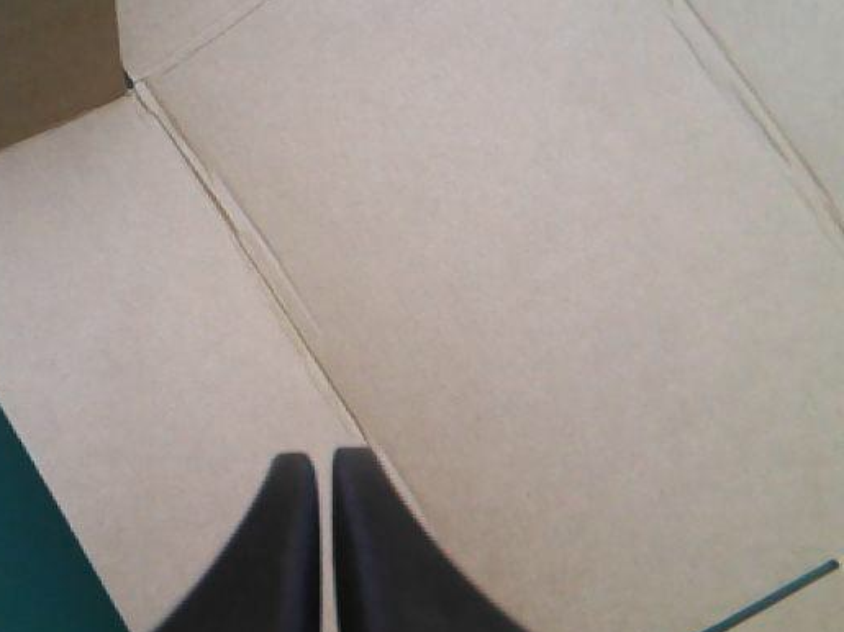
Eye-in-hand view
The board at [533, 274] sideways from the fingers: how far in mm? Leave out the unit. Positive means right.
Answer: +79
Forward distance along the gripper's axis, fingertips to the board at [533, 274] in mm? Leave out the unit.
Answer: 174
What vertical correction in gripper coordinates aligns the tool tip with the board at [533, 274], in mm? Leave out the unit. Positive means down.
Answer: +23
